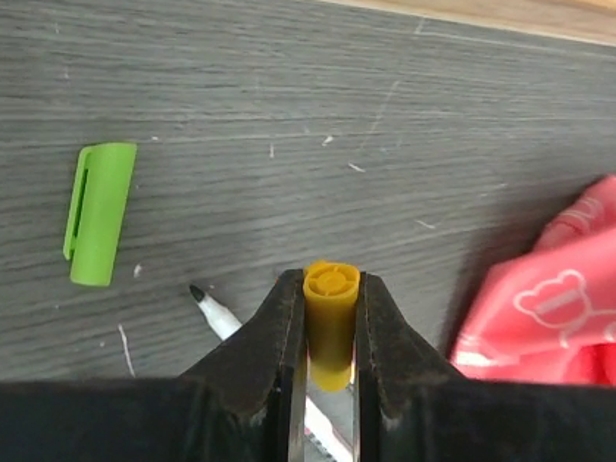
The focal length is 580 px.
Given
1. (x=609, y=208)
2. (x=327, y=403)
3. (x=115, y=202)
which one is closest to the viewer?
(x=115, y=202)

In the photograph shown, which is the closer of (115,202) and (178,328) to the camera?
(115,202)

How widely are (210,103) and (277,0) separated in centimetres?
4.7

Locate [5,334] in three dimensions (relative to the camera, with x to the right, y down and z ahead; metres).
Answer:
(-0.083, 0.028, 0.161)

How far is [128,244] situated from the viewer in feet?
0.591

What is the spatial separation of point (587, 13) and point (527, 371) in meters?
0.169

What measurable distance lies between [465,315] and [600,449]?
0.257 meters

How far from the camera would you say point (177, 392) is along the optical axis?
3.6 cm

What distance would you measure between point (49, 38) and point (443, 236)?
0.180m

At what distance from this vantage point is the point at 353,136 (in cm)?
23.0

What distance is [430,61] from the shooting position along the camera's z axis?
253 mm

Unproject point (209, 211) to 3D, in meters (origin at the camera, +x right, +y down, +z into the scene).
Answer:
(-0.033, -0.007, 0.195)

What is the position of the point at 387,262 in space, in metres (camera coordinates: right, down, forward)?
(0.034, 0.013, 0.246)

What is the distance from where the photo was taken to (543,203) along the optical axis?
1.030 ft

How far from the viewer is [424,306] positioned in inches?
10.27

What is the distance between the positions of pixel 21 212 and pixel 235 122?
0.240 ft

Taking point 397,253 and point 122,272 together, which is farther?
point 397,253

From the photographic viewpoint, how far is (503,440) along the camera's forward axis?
33mm

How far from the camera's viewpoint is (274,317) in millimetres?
110

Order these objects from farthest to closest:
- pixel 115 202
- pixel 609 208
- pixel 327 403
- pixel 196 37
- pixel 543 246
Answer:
pixel 609 208 → pixel 543 246 → pixel 327 403 → pixel 196 37 → pixel 115 202

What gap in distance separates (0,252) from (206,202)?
0.063 metres

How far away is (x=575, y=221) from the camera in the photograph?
0.300m

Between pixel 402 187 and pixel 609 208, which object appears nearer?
pixel 402 187
